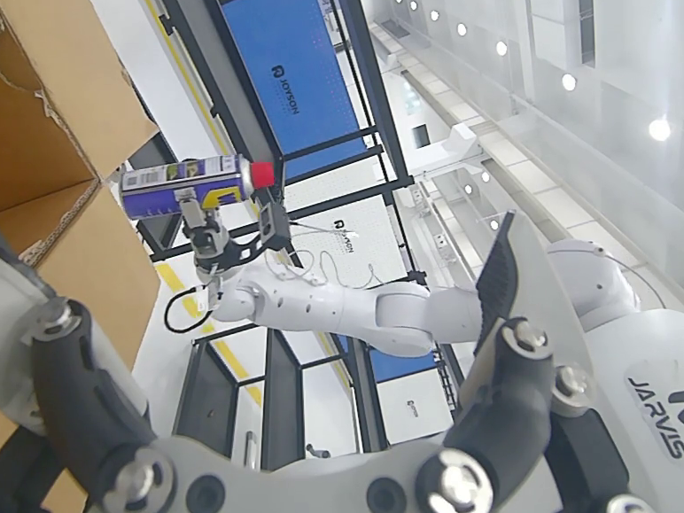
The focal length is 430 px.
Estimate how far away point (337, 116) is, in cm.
323.4
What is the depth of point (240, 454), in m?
1.92
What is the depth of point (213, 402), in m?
1.85
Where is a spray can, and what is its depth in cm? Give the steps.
Position in the image: (227, 179)
Opposite edges: (193, 159), (200, 205)
Apparent size = √((200 − 193)² + (205 − 159)²) = 47 px
True size ≈ 5.8 cm
Depth = focal length × true size ÷ apparent size = 430 × 5.8 ÷ 47 = 53.1 cm
